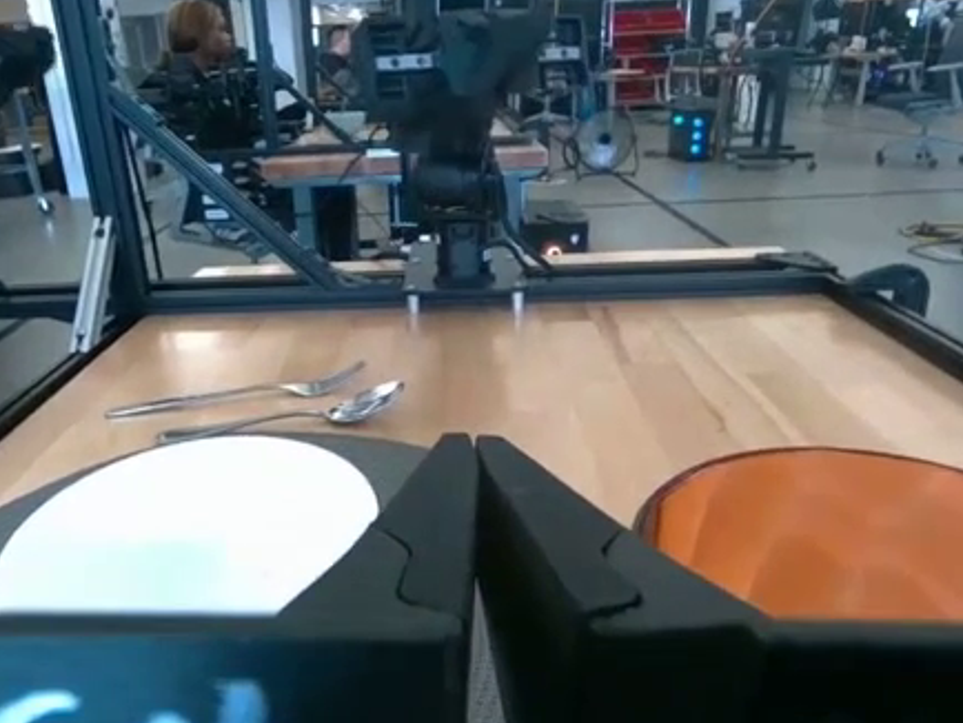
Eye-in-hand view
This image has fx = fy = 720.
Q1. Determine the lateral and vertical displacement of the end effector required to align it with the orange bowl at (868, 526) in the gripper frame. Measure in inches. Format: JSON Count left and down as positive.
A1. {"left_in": -3.8, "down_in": 1.5}

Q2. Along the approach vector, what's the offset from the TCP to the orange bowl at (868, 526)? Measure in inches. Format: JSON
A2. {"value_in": 1.7}

